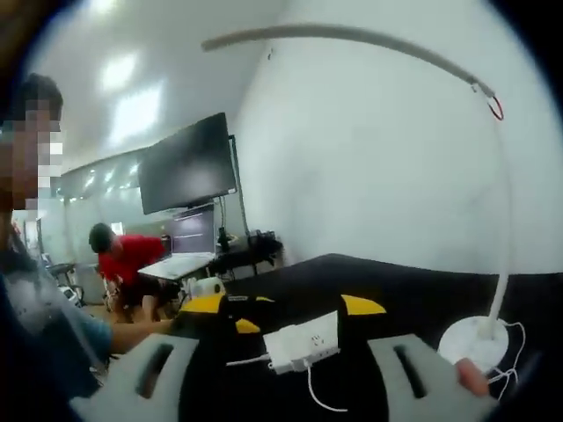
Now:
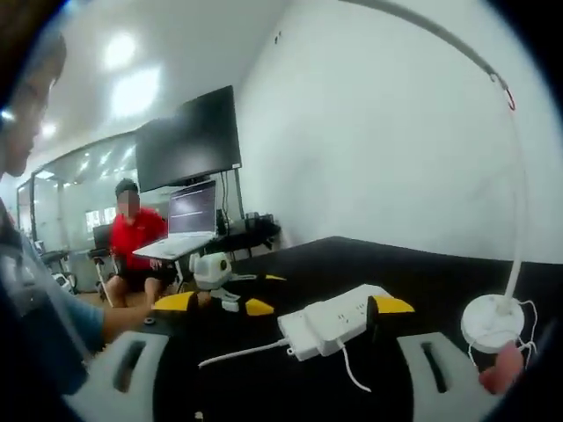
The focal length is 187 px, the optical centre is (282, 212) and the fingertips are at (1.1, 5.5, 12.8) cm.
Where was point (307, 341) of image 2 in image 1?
[284, 357]
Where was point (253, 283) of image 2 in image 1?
[245, 303]
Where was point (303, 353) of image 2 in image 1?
[281, 368]
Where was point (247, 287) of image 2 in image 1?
[240, 306]
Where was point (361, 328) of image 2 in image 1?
[334, 350]
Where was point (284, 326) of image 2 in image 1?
[266, 343]
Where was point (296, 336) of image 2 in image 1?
[275, 352]
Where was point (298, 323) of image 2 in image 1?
[279, 341]
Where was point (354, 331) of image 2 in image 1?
[326, 352]
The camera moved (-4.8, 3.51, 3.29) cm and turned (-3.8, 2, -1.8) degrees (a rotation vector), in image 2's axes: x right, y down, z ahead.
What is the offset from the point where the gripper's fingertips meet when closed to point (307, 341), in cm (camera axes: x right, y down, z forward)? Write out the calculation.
In image 1: (284, 357)
Lens distortion: too large to triangulate
Depth by eye ≈ 22.1 cm
Right of the camera ≈ 3.5 cm
Down from the camera ≈ 18.5 cm
From the fingertips = (right, down, depth) - fingertips = (3.5, 18.5, 22.1) - (1.1, 5.5, 12.8) = (2.4, 13.0, 9.3) cm
If I closed now, would that point be between the fingertips? no
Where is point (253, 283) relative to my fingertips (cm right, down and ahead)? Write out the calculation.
In image 1: (245, 303)
Lens distortion: too large to triangulate
Depth by eye ≈ 36.3 cm
Right of the camera ≈ -6.0 cm
Down from the camera ≈ 14.5 cm
From the fingertips = (right, down, depth) - fingertips = (-6.0, 14.5, 36.3) - (1.1, 5.5, 12.8) = (-7.1, 9.0, 23.5) cm
If I closed now, would that point be between the fingertips? no
